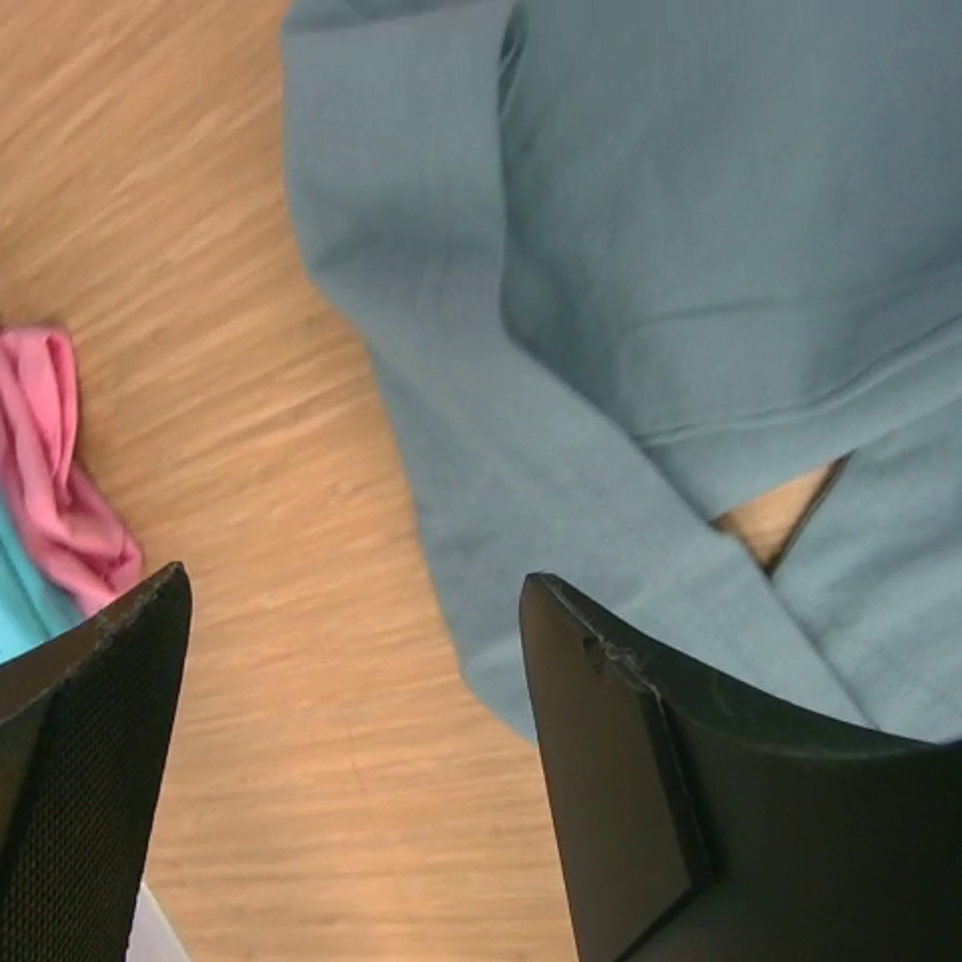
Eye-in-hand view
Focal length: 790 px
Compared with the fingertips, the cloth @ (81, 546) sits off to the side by 12 cm to the left.
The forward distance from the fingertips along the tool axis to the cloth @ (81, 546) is 12 cm.
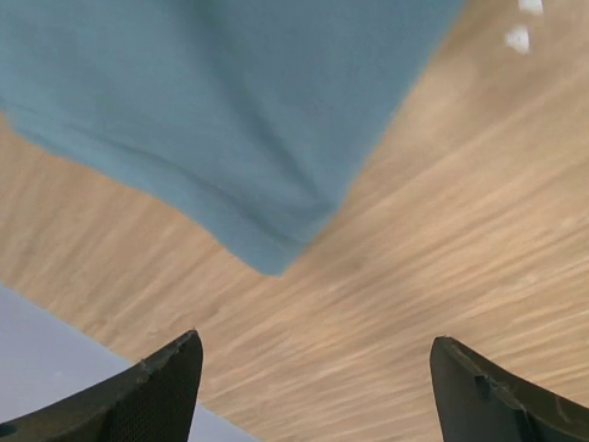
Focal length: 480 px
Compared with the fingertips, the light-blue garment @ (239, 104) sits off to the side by 3 cm to the left.
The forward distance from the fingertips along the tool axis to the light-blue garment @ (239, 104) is 9 cm.
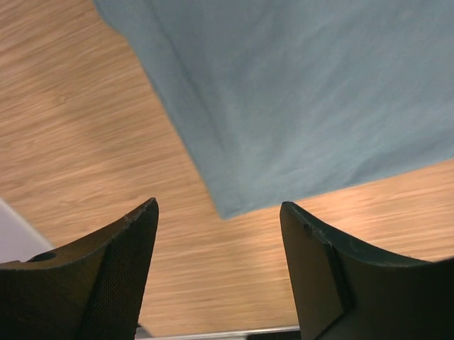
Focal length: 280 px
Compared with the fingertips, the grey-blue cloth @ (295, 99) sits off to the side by 5 cm to the right.
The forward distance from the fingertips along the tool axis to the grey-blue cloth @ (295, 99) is 6 cm.
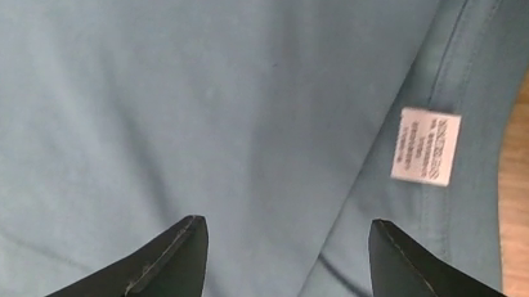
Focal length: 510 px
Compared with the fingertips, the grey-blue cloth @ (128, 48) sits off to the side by 6 cm to the left.
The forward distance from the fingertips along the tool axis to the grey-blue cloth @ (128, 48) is 8 cm.
